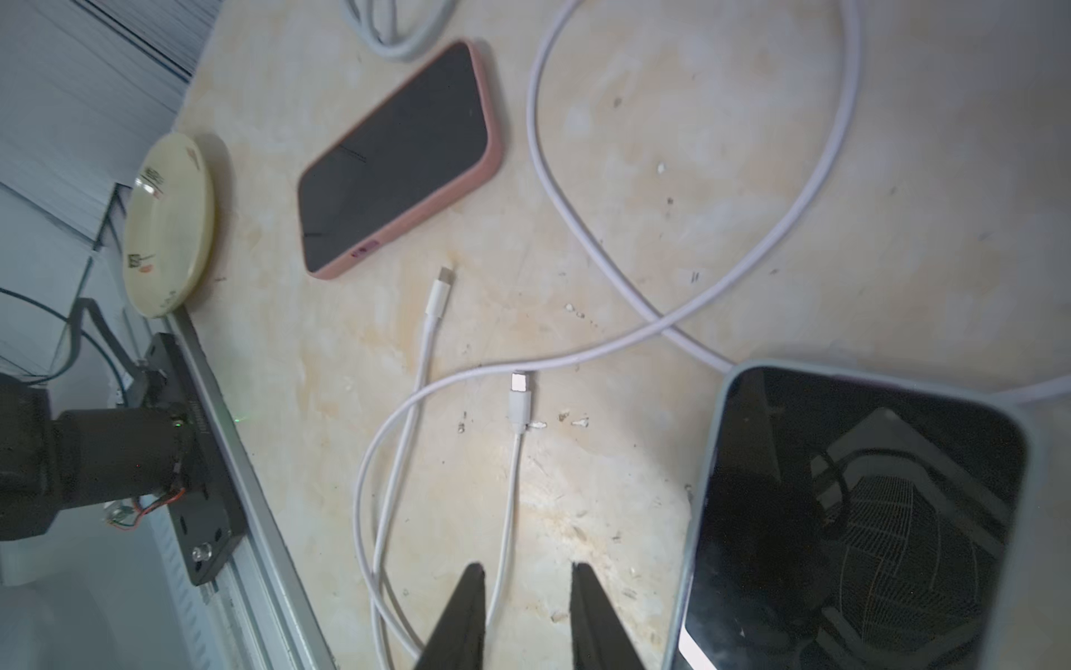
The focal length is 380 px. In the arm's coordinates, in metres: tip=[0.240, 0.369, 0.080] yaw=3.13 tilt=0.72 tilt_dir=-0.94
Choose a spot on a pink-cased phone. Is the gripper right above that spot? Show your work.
Pink-cased phone: pixel (400, 163)
Where the gripper would land: (606, 501)
Gap right in the picture ≈ -0.112 m
Gap up in the picture ≈ 0.159 m
Picture right, in the arm's axes = (cos(yaw), sin(yaw)) = (cos(3.13), sin(3.13)) = (-1.000, 0.012)
Picture up, in the arm's axes = (-sin(yaw), cos(yaw)) = (-0.012, -1.000)
Move = gap right × picture right + gap up × picture up = -0.112 × (-1.000, 0.012) + 0.159 × (-0.012, -1.000) = (0.110, -0.160) m
Target = tip + move = (0.240, 0.369) + (0.110, -0.160) = (0.350, 0.209) m
Distance to move = √(0.110² + (-0.160)²) = 0.194 m
Lined up (within 0.02 m)? 0.194 ≥ 0.02, so no
